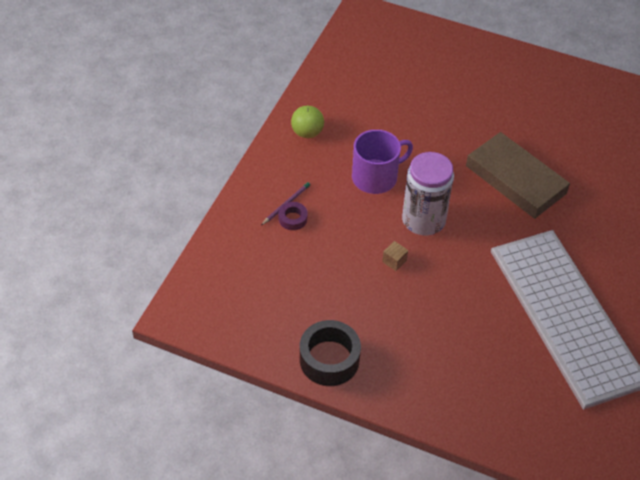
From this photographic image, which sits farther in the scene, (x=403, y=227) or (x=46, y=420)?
(x=46, y=420)

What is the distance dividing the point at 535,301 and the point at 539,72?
2.033 feet

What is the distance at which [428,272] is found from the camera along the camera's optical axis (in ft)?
6.64

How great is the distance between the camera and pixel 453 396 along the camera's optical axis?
6.121 feet

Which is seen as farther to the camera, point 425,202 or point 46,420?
point 46,420

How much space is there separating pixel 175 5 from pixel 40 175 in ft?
2.56

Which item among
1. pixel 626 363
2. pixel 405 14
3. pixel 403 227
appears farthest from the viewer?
pixel 405 14

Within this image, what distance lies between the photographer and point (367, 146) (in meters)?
2.15

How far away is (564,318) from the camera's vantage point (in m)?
1.95

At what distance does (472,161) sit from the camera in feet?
7.09

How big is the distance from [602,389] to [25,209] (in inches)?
66.58

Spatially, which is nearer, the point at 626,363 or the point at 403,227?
the point at 626,363

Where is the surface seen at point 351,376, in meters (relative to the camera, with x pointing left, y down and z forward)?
(-0.054, 0.235, 1.876)

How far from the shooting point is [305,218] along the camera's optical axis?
207.4 centimetres

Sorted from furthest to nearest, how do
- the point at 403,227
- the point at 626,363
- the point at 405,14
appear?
the point at 405,14 > the point at 403,227 > the point at 626,363

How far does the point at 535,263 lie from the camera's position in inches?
79.59

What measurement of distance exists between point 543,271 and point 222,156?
1278 millimetres

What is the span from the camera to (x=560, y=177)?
6.988 feet

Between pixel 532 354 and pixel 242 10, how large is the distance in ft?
6.15

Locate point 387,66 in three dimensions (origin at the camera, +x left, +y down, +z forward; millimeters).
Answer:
(-146, -376, 2361)

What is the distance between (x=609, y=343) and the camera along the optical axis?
6.290 ft

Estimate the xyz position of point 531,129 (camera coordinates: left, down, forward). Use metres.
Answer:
(-0.438, -0.229, 2.254)

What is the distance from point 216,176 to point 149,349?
0.58m
